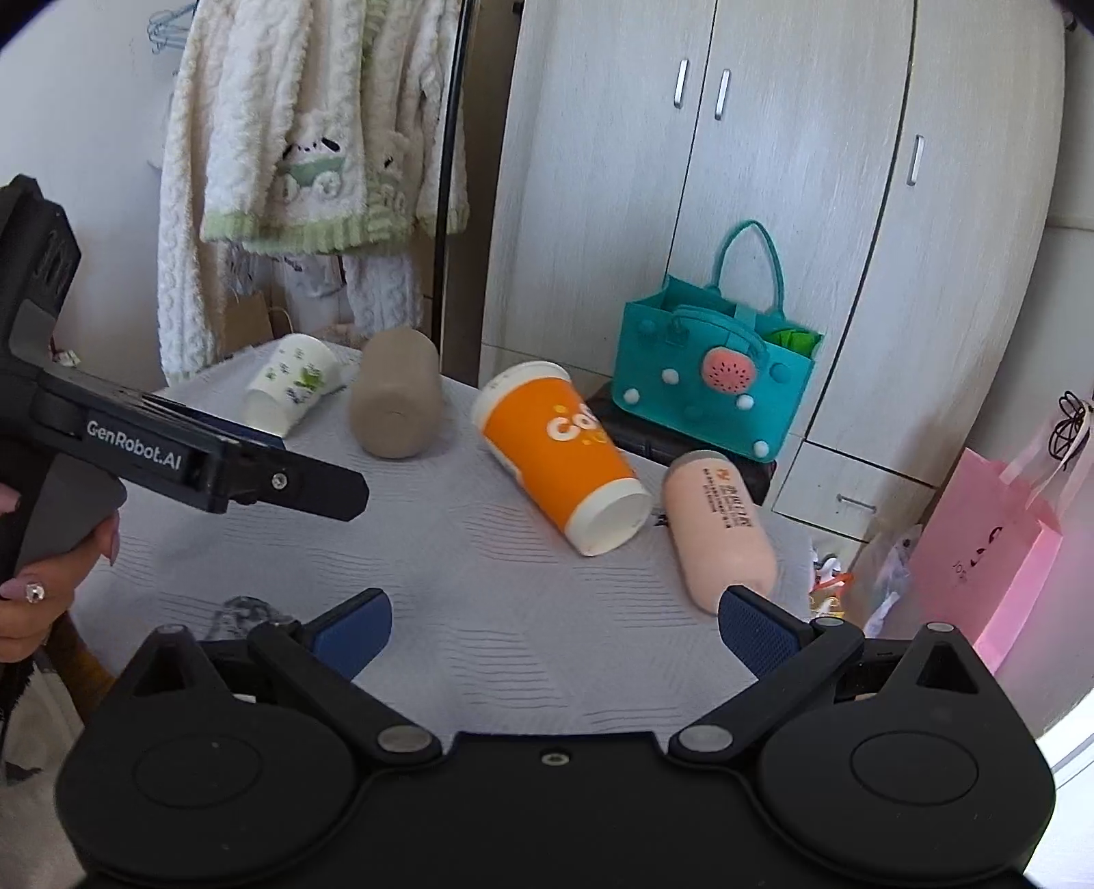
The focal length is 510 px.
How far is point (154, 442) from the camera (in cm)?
11.0
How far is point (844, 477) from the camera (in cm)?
93.5
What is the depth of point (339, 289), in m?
1.289
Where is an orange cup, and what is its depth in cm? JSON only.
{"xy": [563, 454], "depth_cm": 33.3}
